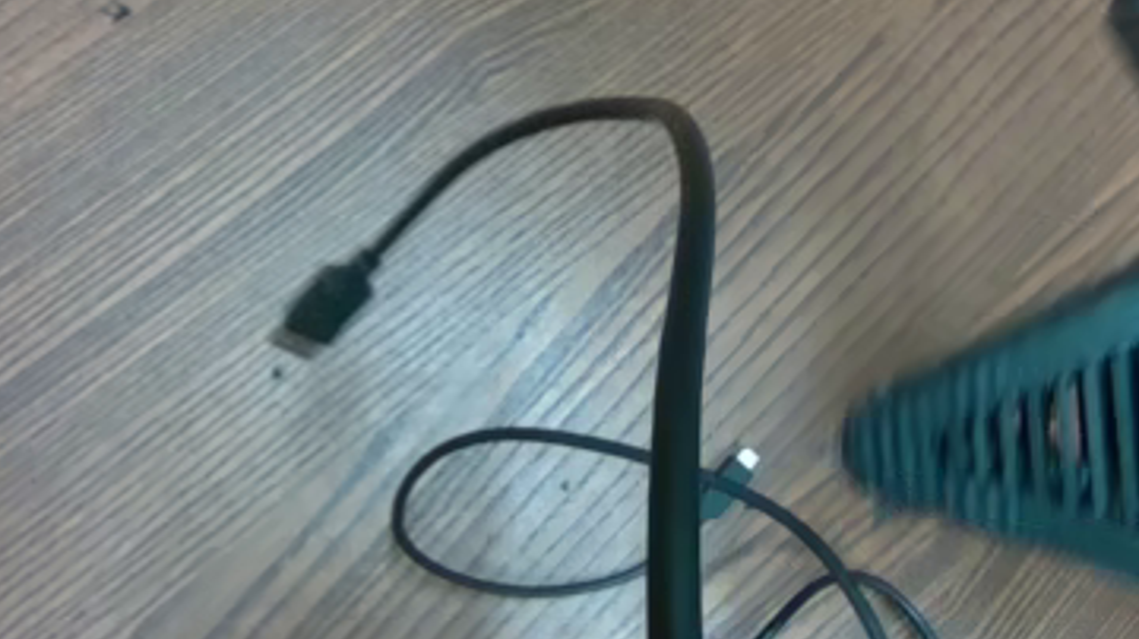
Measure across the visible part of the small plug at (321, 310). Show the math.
Physical size ≈ 4.5 cm
Edges: (290, 349), (369, 254)
Size in pixels = √((369 - 290)² + (349 - 254)²) = 124 px
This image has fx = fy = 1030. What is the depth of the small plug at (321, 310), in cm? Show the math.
Distance = focal length · physical size / size in pixels = 1030 · 4.5 / 124 = 37.4 cm
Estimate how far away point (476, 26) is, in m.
0.41
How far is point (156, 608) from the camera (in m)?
0.35
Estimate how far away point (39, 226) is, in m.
0.36
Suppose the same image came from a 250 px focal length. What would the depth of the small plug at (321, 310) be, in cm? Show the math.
Distance = focal length · physical size / size in pixels = 250 · 4.5 / 124 = 9.1 cm
